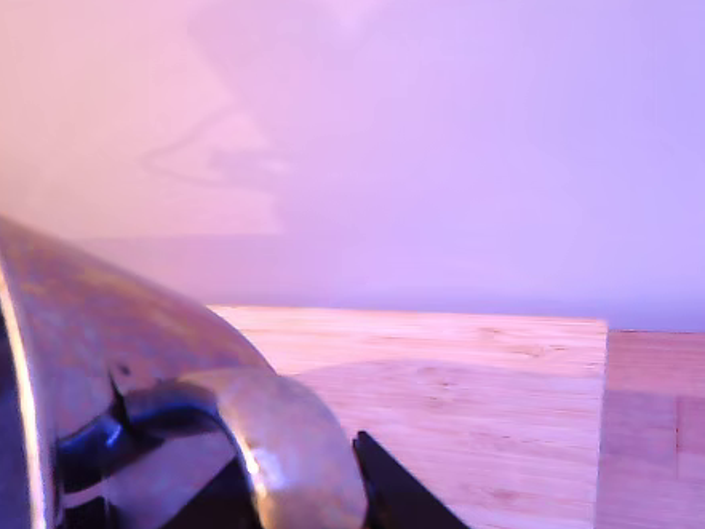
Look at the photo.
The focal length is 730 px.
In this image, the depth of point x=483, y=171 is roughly 39.3 centimetres.
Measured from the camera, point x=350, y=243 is 42.3 centimetres away.
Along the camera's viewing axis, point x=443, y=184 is 40.0 centimetres out.
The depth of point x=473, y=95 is 36.6 centimetres.
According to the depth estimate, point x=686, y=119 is 35.1 centimetres from the camera.
